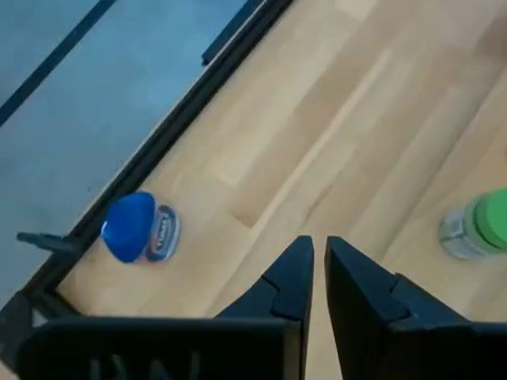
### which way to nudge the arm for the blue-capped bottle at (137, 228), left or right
left

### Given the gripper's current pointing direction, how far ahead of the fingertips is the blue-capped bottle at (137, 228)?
approximately 189 mm

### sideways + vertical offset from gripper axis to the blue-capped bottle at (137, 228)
151 mm to the left / 83 mm down

